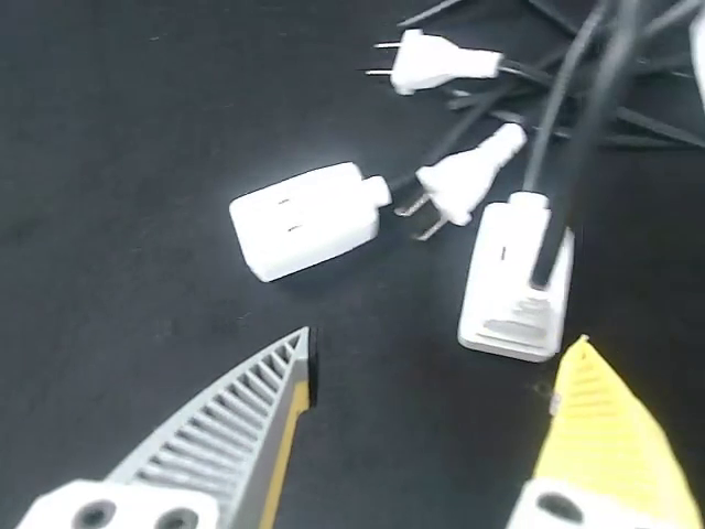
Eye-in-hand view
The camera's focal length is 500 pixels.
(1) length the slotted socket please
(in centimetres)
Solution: 5.7 centimeters
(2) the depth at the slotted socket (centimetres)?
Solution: 17.4 centimeters
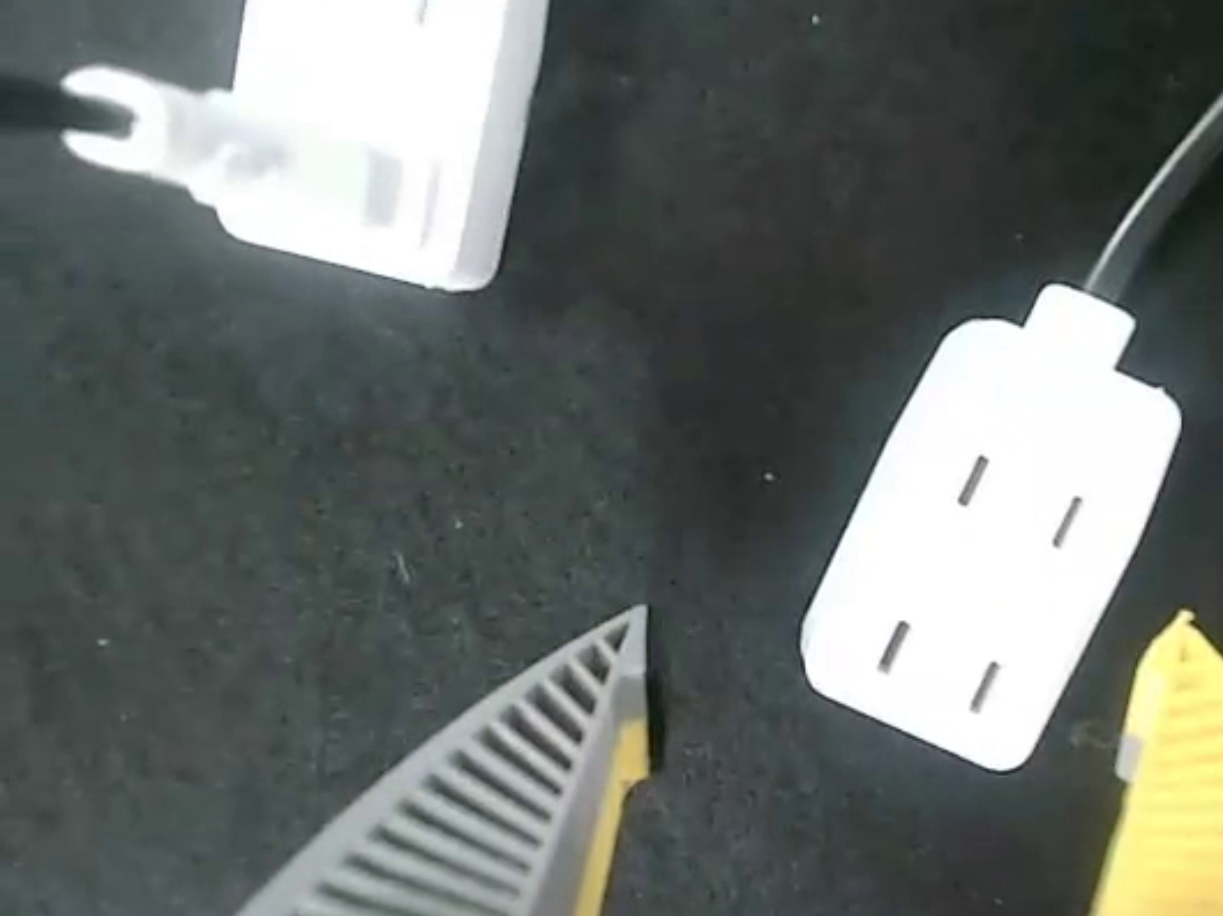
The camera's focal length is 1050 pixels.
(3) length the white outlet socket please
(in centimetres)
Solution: 5.7 centimeters
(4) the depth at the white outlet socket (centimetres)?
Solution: 12.1 centimeters
